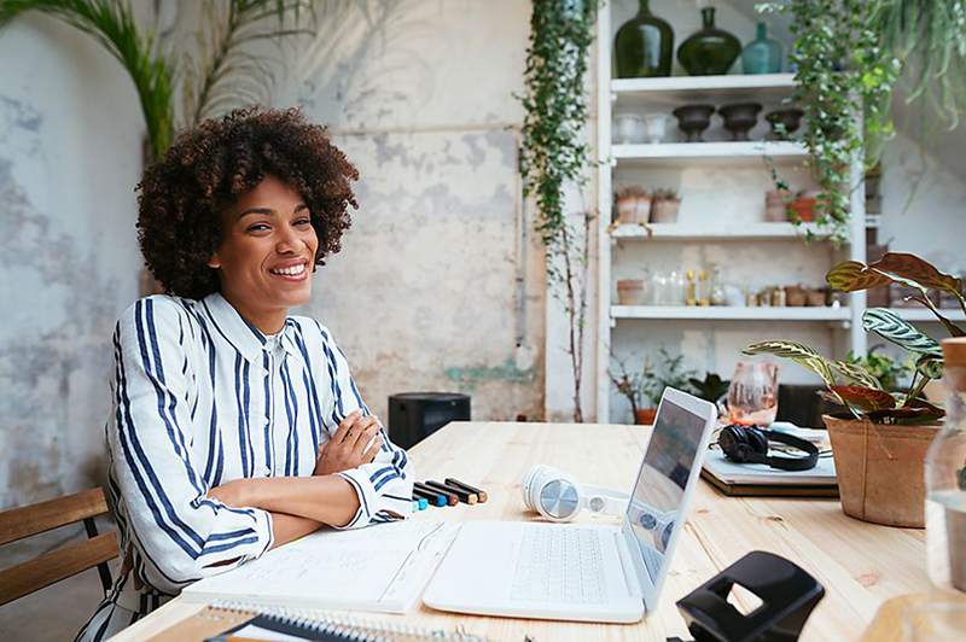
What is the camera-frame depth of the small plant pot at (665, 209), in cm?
413.3
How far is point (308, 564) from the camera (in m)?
0.922
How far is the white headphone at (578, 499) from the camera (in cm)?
118.6
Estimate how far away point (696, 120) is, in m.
4.148
